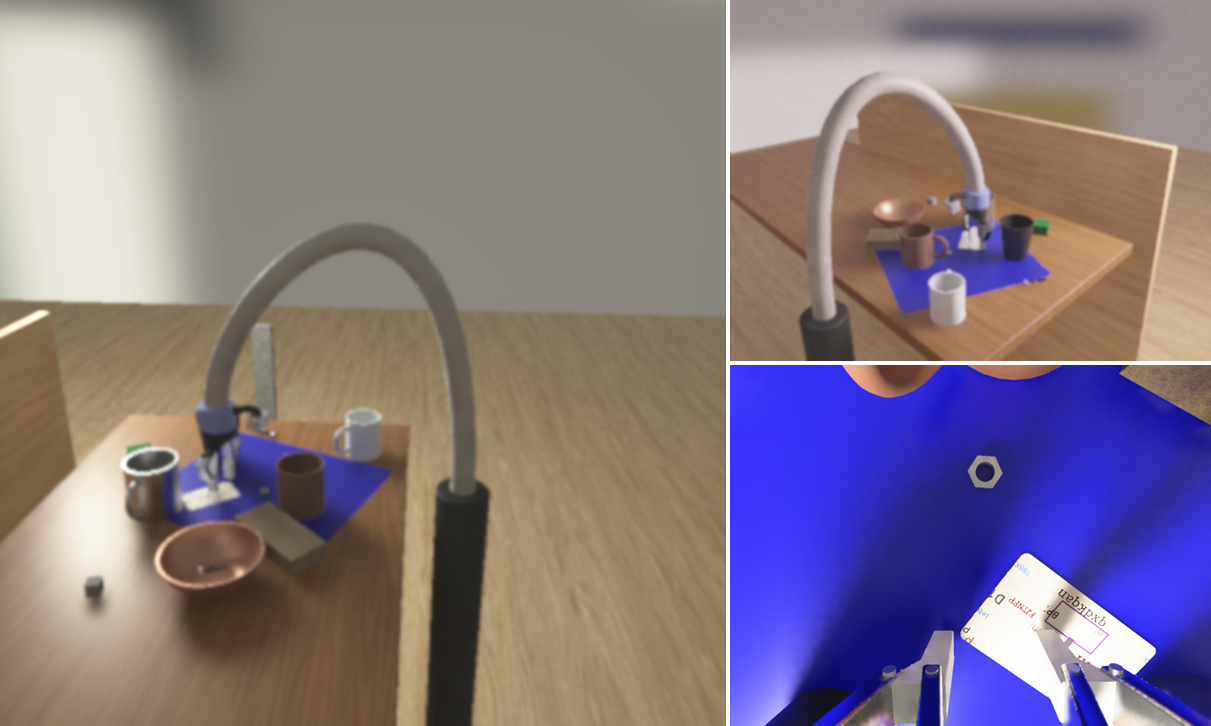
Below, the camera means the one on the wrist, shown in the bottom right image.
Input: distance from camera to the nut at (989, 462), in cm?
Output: 10.8 cm.
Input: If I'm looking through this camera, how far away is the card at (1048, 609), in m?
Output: 0.126 m.
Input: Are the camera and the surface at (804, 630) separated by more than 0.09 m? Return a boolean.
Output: True
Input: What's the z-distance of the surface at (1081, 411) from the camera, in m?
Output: 0.110 m.
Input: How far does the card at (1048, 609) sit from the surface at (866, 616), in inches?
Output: 3.6 in.
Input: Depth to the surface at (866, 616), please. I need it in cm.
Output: 12.8 cm.
